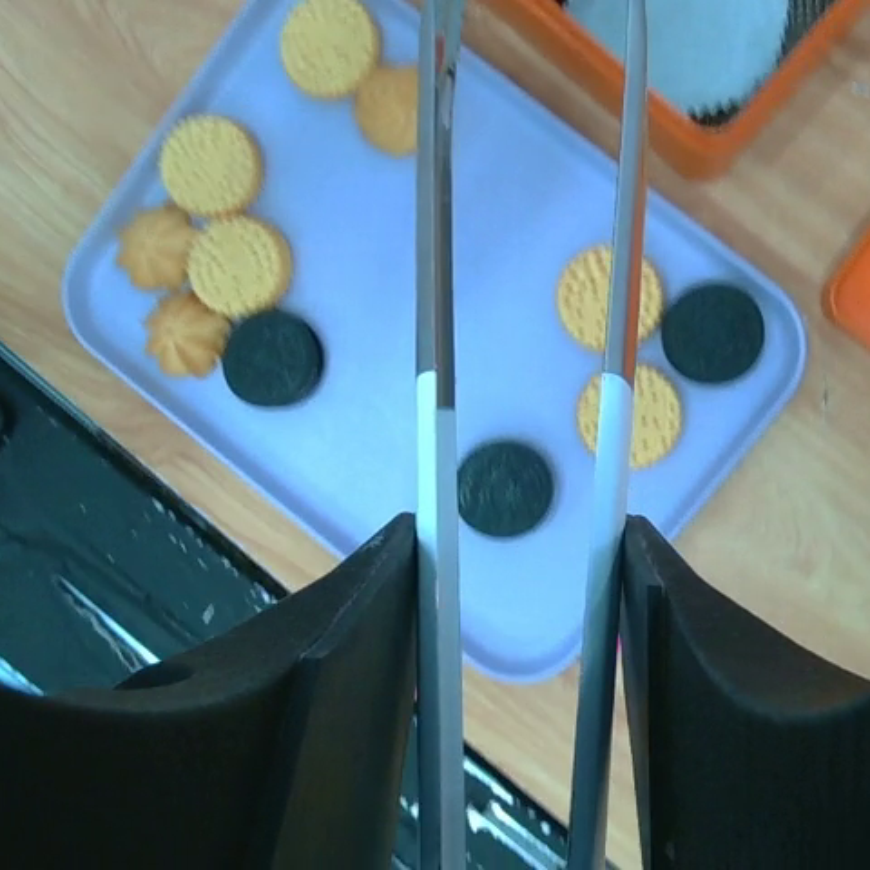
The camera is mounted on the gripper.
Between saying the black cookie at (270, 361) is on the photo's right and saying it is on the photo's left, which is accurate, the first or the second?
the second
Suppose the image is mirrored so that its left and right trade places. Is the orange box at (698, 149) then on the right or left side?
left
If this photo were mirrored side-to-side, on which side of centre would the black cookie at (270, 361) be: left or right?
right
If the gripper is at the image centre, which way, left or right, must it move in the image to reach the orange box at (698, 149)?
right
